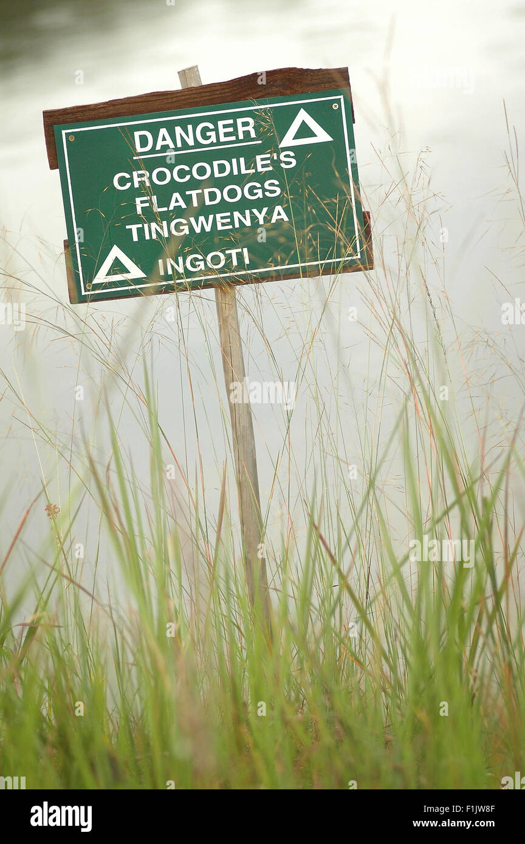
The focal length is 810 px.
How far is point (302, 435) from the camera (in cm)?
178.9
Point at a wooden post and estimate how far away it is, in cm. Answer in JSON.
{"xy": [238, 428], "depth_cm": 171.1}
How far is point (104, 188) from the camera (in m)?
1.69
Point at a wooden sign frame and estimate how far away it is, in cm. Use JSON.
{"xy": [212, 98], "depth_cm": 166.8}
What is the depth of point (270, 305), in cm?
177.8
